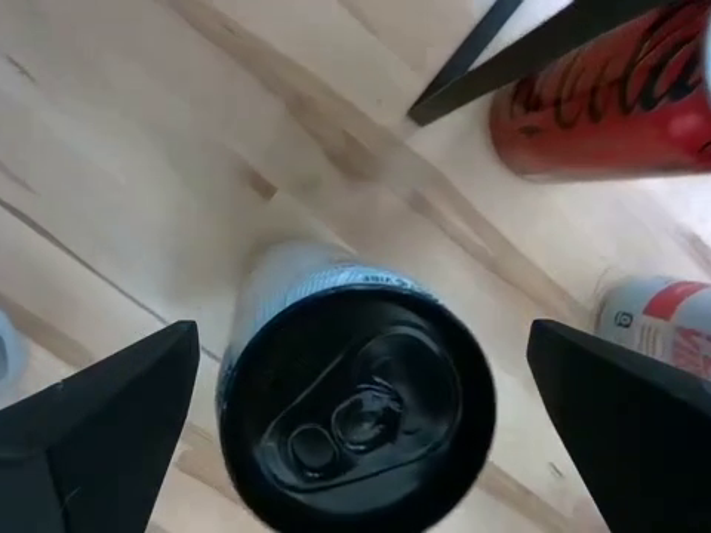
Question: Which way would you flick the red cola can seen at (673,98), right or left from the camera's view, to shrink its gap to the black-topped can seen at (356,400)?
Answer: Left

Question: In a pixel editor, which arrow, right or left, would you hold to drag a marker placed on the red cola can seen at (673,98) over to the black-topped can seen at (356,400)?
Answer: Left

Question: Suppose a sound pulse were emitted from the camera. Which would it hit later, the red cola can seen at (673,98) or the black-topped can seen at (356,400)?
Answer: The red cola can

Question: If a printer prints this photo starting from its bottom edge, which of the red cola can seen at (673,98) or the black-topped can seen at (356,400) gets printed first?
Answer: The black-topped can

